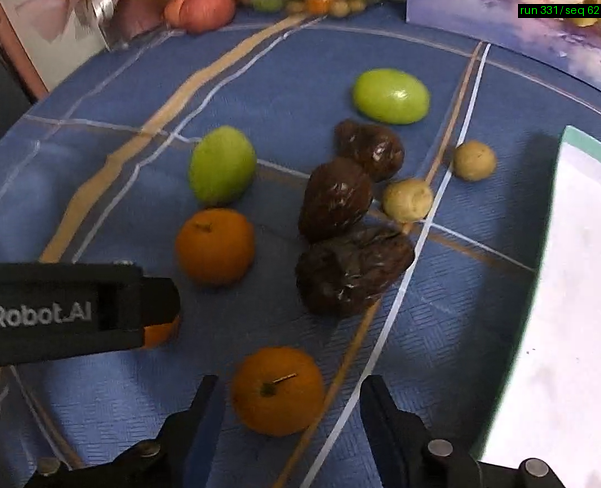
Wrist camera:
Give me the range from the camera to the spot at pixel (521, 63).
26.5 centimetres.
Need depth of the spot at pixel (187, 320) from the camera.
15.9 centimetres.
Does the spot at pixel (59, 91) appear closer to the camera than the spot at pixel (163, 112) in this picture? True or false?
False.
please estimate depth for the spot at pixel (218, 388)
9.9 centimetres.
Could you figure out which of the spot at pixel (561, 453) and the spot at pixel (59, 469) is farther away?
The spot at pixel (561, 453).
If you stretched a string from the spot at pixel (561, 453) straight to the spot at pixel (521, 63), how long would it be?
34.9 centimetres.
